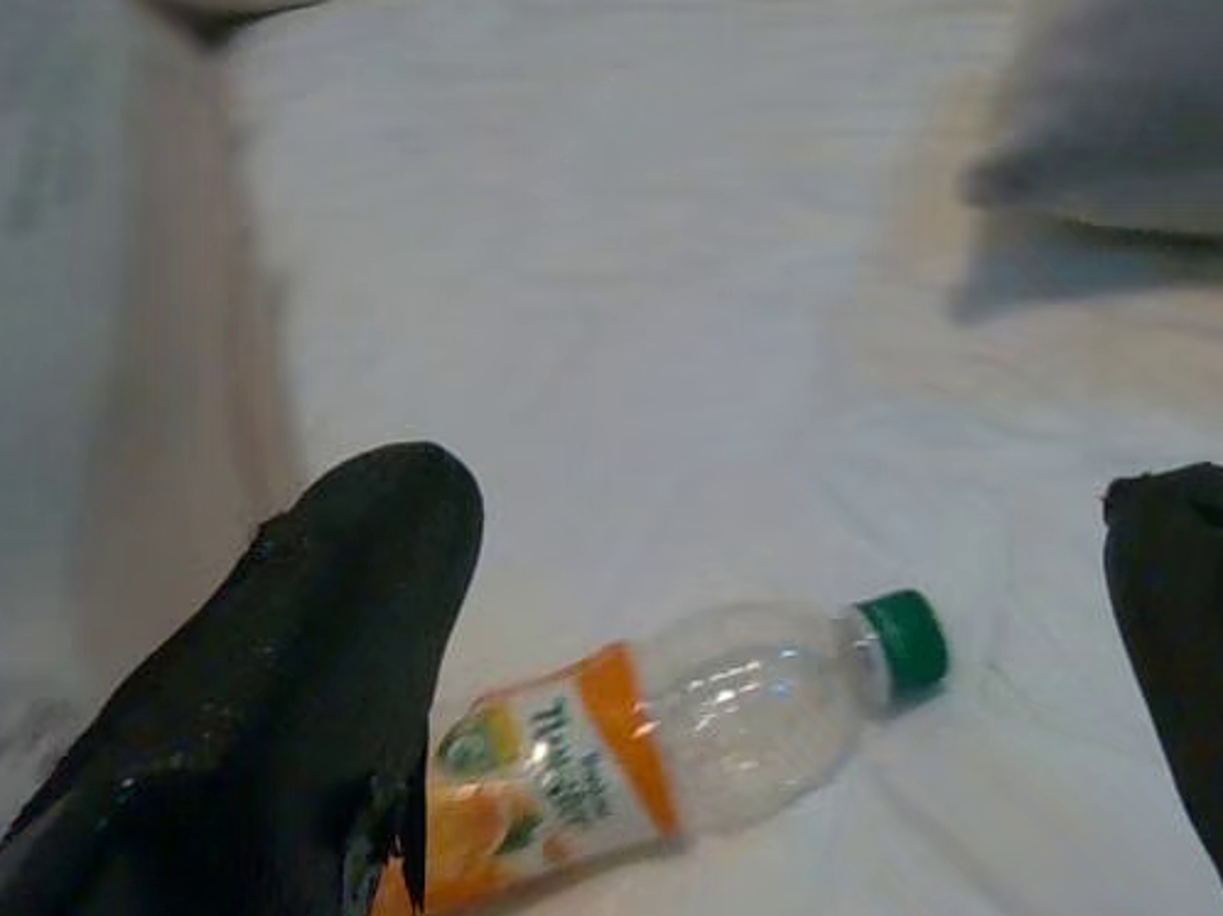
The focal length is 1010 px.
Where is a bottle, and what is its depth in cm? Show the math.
Pixel: (691, 730)
Endpoints: (643, 641), (700, 833)
Apparent span = √((700 − 643)² + (833 − 641)²) = 200 px
True span ≈ 5.7 cm
Distance from the camera = focal length × true span / apparent span = 1010 × 5.7 / 200 = 28.8 cm
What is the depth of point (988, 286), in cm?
42.9
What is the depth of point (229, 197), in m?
0.642
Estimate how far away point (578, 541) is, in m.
0.373
